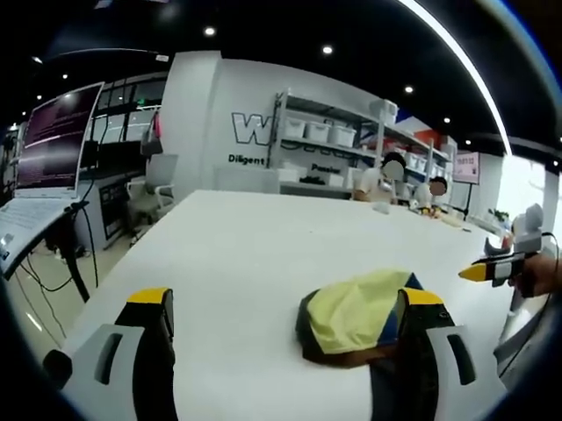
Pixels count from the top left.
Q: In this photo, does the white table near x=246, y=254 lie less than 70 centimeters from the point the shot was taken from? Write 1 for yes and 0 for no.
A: 1
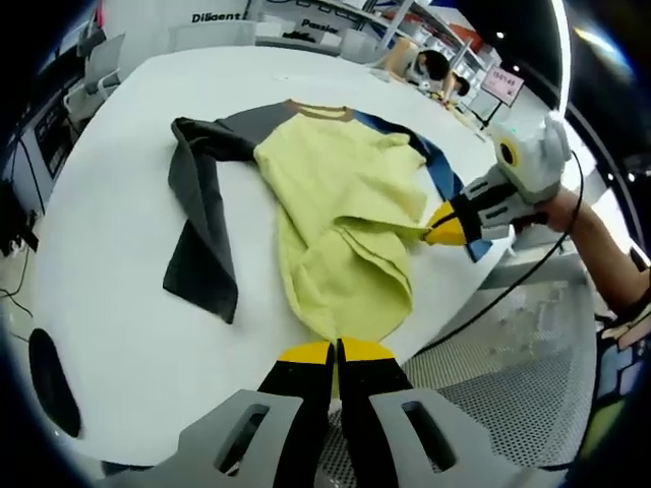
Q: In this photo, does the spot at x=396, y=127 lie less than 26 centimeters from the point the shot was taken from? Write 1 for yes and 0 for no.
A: 0
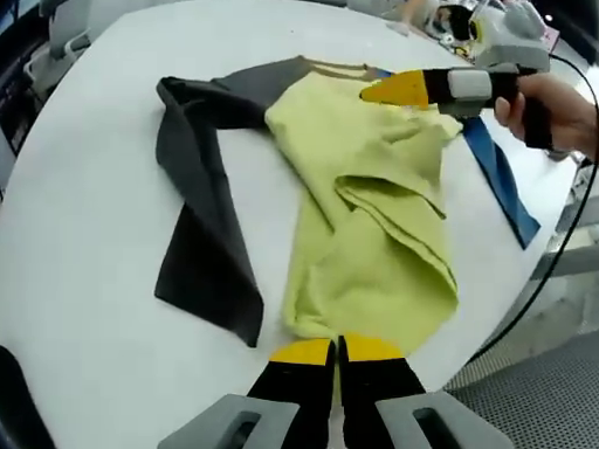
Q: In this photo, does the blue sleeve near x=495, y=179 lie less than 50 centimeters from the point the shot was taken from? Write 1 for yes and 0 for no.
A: 1
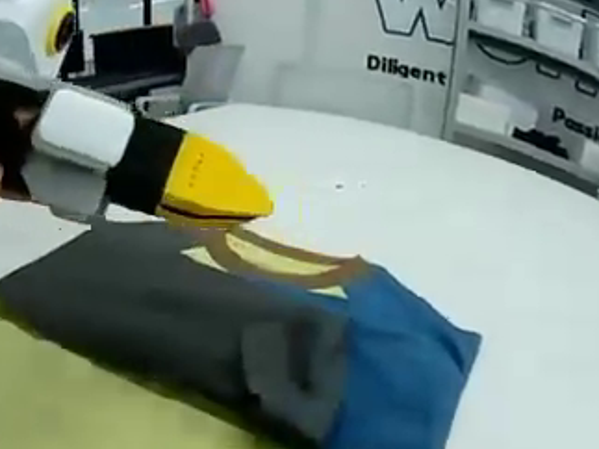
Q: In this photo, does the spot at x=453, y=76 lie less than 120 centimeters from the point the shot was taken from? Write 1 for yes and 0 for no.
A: 0
